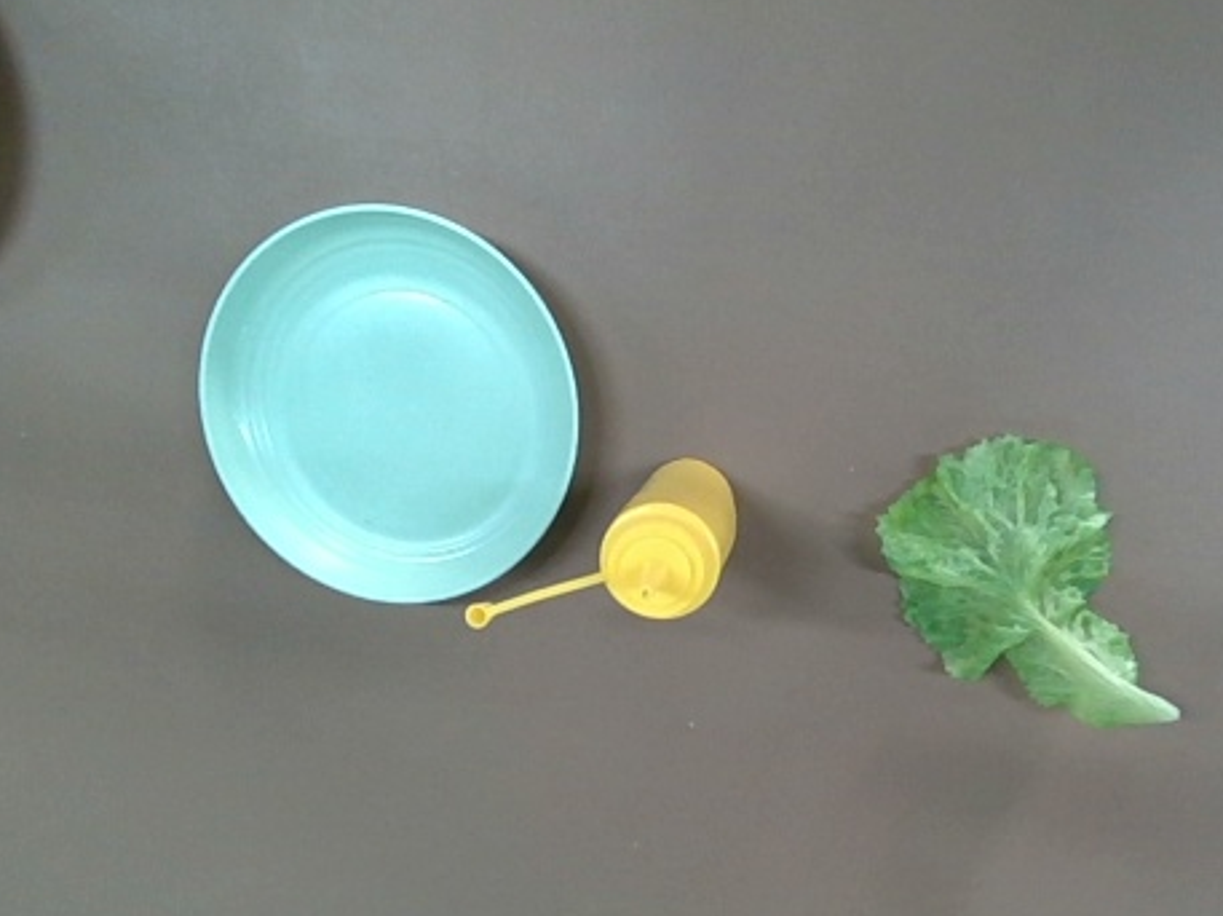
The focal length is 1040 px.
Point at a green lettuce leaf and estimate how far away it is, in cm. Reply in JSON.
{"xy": [1020, 566], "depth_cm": 51.8}
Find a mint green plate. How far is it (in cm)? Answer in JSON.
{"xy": [386, 400], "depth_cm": 54.0}
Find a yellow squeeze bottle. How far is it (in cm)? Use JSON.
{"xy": [667, 539], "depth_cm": 40.2}
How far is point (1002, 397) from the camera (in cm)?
51.8
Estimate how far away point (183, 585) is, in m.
0.584
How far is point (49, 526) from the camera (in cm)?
58.3
